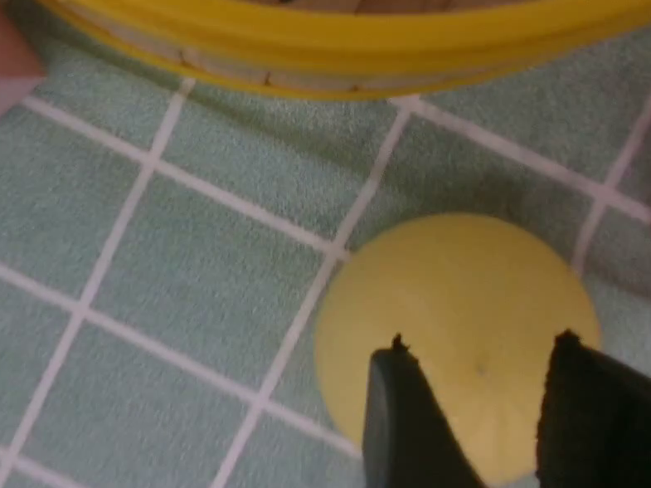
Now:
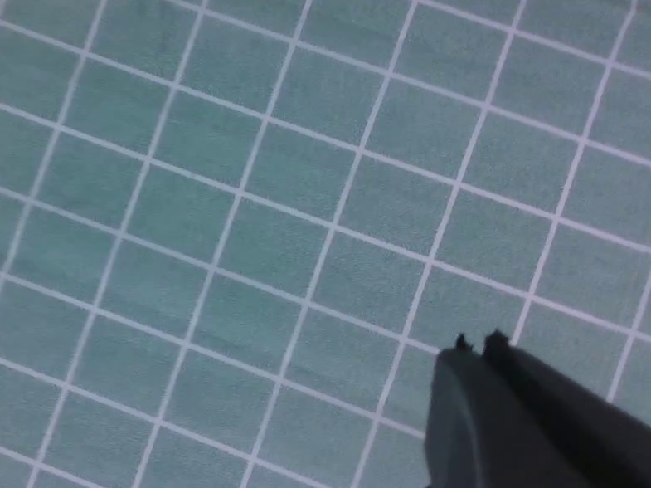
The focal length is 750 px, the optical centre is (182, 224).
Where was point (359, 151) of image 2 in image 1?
out of view
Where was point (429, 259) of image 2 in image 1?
out of view
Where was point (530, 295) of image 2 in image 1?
out of view
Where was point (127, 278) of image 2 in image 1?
out of view
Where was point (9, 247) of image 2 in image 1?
out of view
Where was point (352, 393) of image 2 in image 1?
out of view
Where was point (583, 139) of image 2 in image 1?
out of view
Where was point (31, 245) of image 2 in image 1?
out of view
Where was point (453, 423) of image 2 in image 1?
on the gripper
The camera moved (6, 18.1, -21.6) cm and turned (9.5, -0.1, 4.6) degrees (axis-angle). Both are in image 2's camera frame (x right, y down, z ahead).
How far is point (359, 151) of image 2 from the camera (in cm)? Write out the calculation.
Match in image 1: out of view, so can't triangulate
Estimated depth ~ 36.1 cm
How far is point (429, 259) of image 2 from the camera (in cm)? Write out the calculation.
Match in image 1: out of view, so can't triangulate
Estimated depth ~ 35.3 cm
